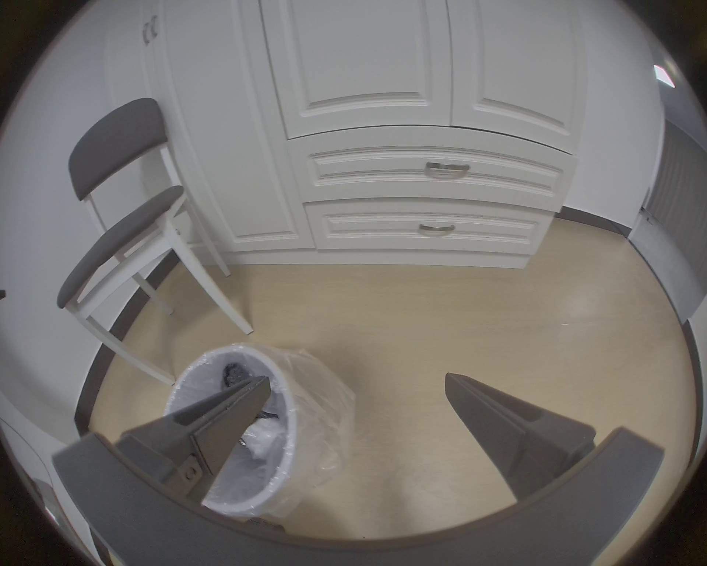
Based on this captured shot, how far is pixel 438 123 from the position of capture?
0.335 metres

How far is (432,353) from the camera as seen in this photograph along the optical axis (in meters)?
0.449

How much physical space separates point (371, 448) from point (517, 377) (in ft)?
1.294

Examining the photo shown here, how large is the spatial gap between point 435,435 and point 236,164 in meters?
0.867

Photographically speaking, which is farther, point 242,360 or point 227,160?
point 227,160

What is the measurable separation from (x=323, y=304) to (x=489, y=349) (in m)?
0.503

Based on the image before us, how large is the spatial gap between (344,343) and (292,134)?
56.4 cm

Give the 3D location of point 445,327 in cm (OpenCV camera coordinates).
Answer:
(25.4, 12.0, 49.4)

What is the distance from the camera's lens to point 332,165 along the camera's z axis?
442 mm

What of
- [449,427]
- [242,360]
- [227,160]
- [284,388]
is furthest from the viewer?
[227,160]

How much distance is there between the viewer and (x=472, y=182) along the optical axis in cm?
40.7

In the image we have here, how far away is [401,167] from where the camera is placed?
0.420 m

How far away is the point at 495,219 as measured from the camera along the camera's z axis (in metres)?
0.474

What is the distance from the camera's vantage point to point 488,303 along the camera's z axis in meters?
0.524

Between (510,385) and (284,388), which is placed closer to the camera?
(284,388)

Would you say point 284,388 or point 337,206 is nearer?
point 284,388

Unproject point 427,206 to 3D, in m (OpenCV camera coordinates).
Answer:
(0.208, -0.215, 0.495)

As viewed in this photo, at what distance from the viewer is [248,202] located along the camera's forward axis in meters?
0.560

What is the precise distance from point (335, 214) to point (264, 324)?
1.344 ft

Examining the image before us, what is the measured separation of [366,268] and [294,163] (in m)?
0.416

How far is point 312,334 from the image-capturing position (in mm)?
530

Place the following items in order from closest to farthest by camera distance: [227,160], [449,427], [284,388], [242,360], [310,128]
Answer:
[284,388]
[242,360]
[449,427]
[310,128]
[227,160]

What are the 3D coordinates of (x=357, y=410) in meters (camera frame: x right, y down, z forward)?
(0.010, 0.284, 0.382)
